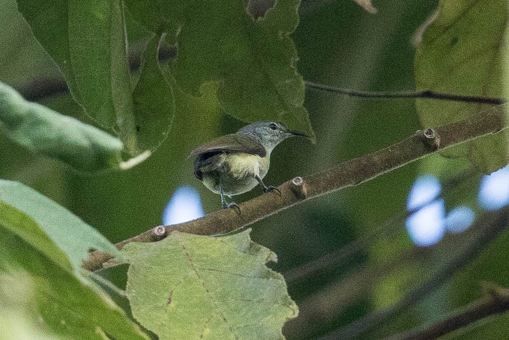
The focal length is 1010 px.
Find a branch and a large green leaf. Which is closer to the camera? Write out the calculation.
Branch: at (407, 95), depth: about 80.4 cm
Large green leaf: at (152, 100), depth: about 66.9 cm
Compare the depths: 66.9 < 80.4
Closer: large green leaf
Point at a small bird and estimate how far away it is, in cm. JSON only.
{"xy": [240, 159], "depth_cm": 77.7}
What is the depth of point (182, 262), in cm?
56.6
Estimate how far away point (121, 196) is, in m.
0.896
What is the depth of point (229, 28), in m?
0.687
